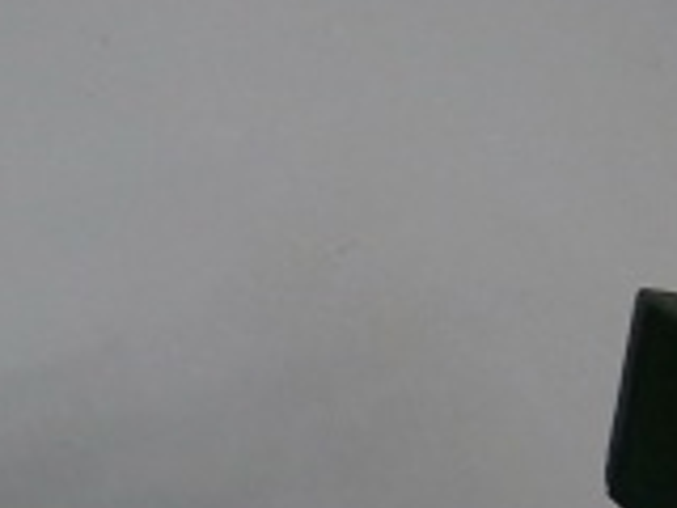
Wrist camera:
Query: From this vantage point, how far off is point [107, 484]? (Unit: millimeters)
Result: Approximately 149 millimeters.
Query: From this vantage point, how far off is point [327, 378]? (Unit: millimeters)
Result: Approximately 173 millimeters.
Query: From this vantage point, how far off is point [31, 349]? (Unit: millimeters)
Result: Approximately 161 millimeters.
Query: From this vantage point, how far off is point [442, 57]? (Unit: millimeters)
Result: Approximately 240 millimeters.
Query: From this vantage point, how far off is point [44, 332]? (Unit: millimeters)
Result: Approximately 164 millimeters.
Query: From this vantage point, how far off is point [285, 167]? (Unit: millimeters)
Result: Approximately 205 millimeters.
